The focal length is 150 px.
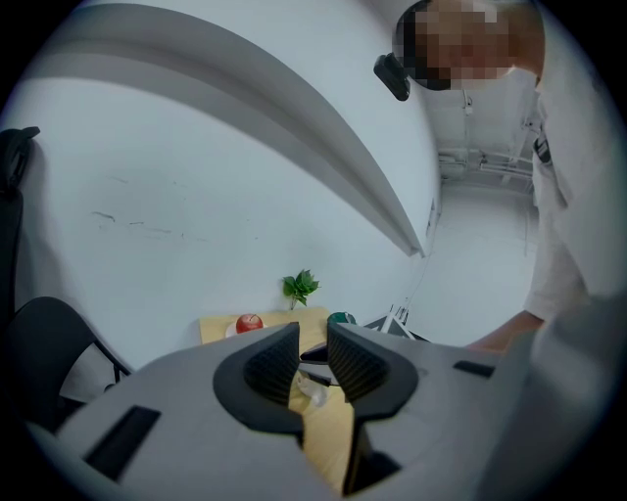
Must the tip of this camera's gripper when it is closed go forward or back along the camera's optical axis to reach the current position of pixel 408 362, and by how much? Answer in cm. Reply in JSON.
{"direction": "back", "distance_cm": 5.8}

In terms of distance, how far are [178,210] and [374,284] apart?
4.682 ft

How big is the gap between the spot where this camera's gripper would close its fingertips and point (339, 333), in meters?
0.020

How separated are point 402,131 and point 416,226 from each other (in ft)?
3.020

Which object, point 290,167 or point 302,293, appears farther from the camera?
point 302,293

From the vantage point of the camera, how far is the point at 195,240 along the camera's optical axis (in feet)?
1.189

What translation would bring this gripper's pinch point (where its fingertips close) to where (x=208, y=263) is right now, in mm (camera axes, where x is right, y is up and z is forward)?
(-335, 11, 291)

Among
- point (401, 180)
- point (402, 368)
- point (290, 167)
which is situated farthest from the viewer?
point (401, 180)

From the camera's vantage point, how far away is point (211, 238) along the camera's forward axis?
391 millimetres

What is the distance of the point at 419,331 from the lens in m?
2.098

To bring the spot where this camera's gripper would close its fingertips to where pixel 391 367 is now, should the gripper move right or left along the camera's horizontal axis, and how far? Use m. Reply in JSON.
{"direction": "right", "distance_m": 0.027}

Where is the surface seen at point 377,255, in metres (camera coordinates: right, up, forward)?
(0.536, -0.049, 1.185)

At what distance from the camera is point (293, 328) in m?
0.099

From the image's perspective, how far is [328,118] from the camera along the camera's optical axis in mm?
405

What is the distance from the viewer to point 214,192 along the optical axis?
36.4 centimetres

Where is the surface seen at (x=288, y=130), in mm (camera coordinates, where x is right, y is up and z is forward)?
(-92, 436, 447)

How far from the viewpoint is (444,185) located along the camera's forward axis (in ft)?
7.815

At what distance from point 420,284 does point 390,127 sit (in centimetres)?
264.2

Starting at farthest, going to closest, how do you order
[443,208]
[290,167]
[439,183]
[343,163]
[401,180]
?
[443,208]
[439,183]
[401,180]
[343,163]
[290,167]

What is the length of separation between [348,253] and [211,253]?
70.7 centimetres

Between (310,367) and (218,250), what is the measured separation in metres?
0.404

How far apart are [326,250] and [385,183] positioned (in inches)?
18.83

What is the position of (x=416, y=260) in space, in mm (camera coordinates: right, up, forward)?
(1789, -186, 2266)

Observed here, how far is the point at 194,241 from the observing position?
361mm

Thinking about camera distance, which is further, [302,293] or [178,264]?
[302,293]

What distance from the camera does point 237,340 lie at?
0.077m
